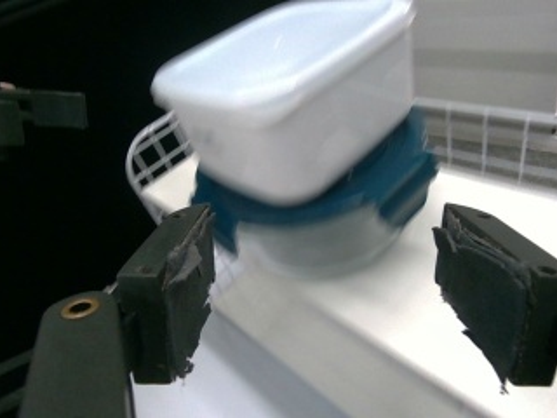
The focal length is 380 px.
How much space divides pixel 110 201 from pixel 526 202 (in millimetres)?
1228

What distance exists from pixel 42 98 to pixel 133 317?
260 mm

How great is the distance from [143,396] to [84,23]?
947mm

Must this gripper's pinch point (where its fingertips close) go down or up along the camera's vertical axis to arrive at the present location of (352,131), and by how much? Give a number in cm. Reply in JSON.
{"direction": "up", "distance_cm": 4.6}

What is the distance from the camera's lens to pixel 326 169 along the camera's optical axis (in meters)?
0.19

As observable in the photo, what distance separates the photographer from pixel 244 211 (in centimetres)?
20.6

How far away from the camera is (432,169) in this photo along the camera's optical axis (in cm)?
20.1

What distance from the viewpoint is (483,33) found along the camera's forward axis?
1364mm

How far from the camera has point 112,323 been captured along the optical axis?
2.54 inches

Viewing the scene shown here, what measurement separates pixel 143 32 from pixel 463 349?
1184mm

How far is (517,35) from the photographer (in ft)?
4.24

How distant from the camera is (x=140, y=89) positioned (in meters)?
1.15

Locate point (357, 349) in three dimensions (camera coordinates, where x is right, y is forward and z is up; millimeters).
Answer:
(84, 397, -148)

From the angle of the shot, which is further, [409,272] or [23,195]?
[23,195]

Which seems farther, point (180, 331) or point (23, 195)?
point (23, 195)

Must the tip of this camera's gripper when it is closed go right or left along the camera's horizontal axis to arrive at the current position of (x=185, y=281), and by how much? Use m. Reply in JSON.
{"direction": "left", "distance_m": 0.033}

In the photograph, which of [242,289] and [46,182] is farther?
[46,182]

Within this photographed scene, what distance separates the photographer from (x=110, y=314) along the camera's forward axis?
6.6 cm

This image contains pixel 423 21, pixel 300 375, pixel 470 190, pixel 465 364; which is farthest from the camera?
pixel 423 21

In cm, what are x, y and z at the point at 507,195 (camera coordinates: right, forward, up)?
(16.2, 26.0, 0.9)

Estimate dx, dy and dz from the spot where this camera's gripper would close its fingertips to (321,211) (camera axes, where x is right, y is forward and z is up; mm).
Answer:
(8, 80, 5)

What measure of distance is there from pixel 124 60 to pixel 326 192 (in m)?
1.09

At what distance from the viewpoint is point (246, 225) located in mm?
205

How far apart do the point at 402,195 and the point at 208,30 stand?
122.0 centimetres

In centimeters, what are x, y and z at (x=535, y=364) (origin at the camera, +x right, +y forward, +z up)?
(5.0, 7.2, -3.1)

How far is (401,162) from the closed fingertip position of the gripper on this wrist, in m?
0.10

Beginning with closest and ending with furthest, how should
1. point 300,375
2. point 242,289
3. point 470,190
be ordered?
1. point 470,190
2. point 300,375
3. point 242,289
